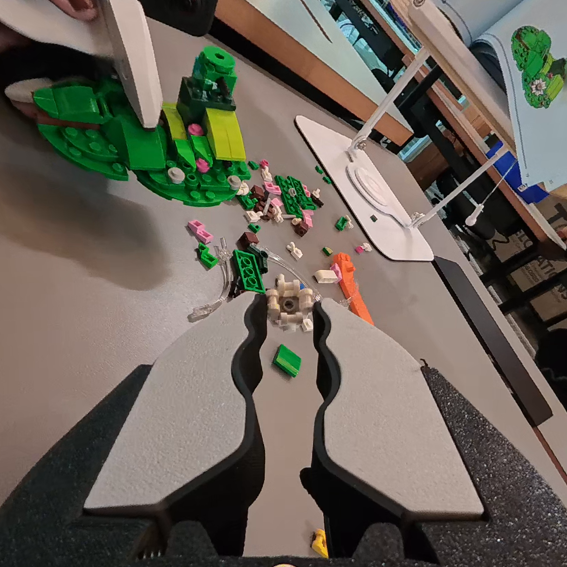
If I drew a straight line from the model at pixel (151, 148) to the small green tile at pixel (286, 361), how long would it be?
Around 12.9 centimetres
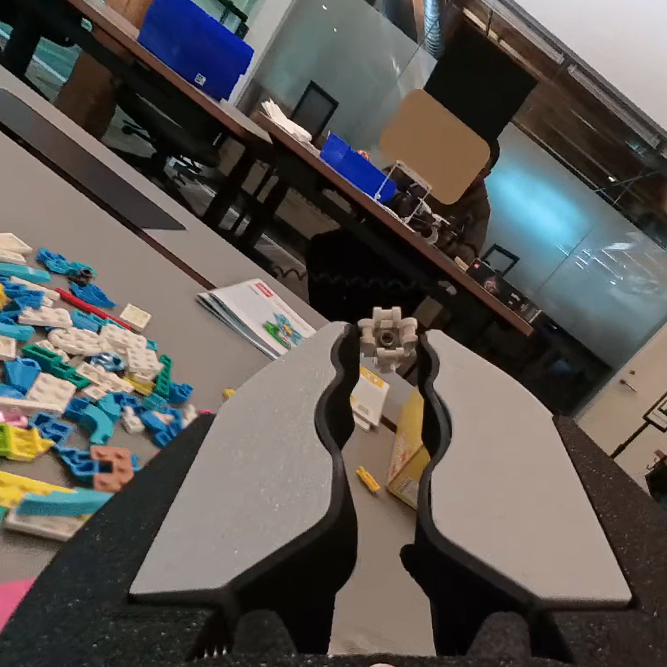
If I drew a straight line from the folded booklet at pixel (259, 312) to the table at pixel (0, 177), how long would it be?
Around 22.2 centimetres
